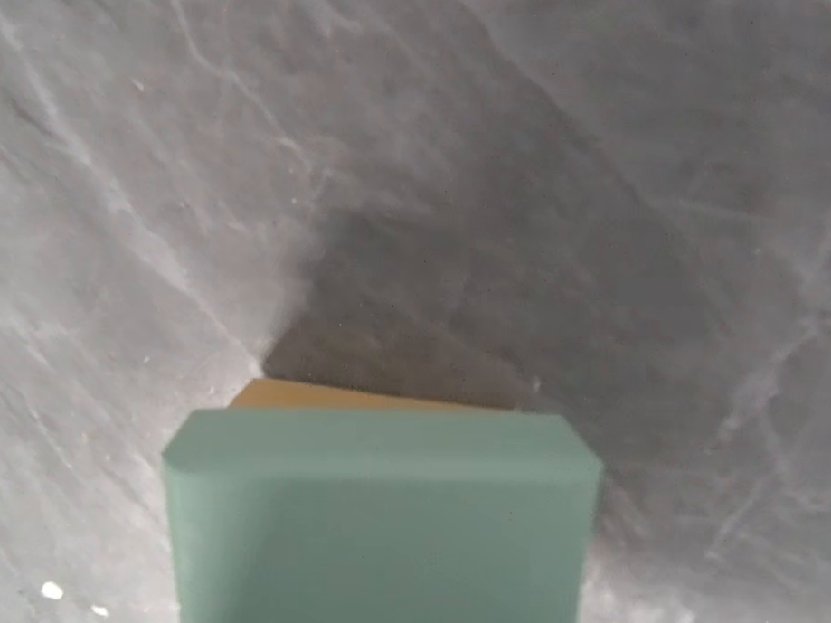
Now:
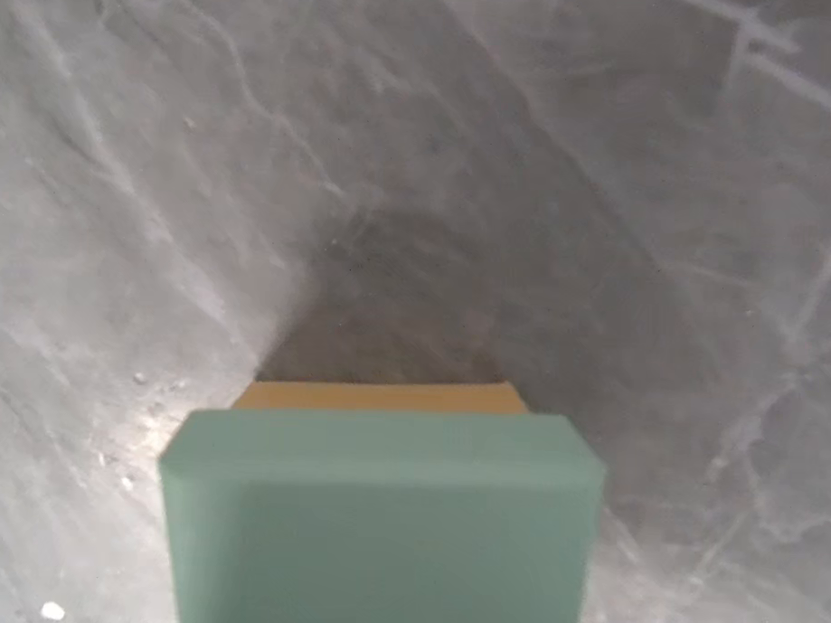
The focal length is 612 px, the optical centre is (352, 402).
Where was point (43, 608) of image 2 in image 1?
[43, 587]
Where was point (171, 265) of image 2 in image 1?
[133, 236]
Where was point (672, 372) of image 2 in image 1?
[671, 322]
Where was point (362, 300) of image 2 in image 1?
[327, 261]
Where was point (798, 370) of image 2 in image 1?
[819, 314]
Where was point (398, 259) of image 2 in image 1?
[361, 215]
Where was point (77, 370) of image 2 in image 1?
[52, 348]
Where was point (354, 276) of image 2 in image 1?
[316, 236]
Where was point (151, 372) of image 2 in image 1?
[123, 348]
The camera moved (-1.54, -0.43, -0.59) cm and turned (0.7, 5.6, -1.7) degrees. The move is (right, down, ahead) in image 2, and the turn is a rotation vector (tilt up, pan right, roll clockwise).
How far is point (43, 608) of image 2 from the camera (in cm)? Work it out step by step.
Match in image 1: (43, 587)
Lens distortion: small, but non-square pixels can throw off triangulation
Depth ≈ 13.3 cm
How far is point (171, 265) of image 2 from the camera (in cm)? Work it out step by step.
Match in image 1: (133, 236)
Lens distortion: small, but non-square pixels can throw off triangulation
Depth ≈ 10.8 cm
